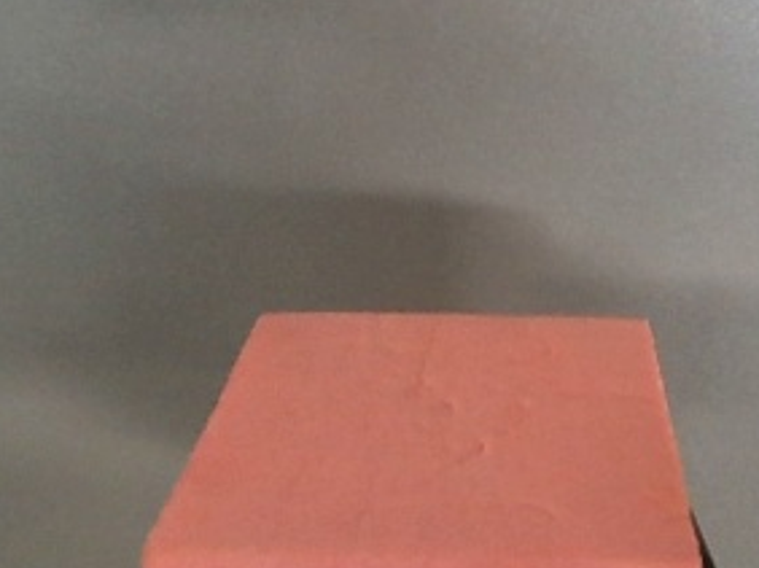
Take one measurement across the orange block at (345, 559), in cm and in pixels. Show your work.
Real size ≈ 6.1 cm
Edge pixels: (146, 559), (698, 559)
Size in pixels = 698 - 146 = 552 px
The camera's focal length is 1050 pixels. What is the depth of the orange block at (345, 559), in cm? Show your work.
Distance = focal length × real size / size in pixels = 1050 × 6.1 / 552 = 11.6 cm
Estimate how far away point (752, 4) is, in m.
0.219
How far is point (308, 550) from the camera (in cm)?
11.4
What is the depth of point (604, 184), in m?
0.230
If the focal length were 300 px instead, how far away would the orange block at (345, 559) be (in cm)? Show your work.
Distance = focal length × real size / size in pixels = 300 × 6.1 / 552 = 3.3 cm
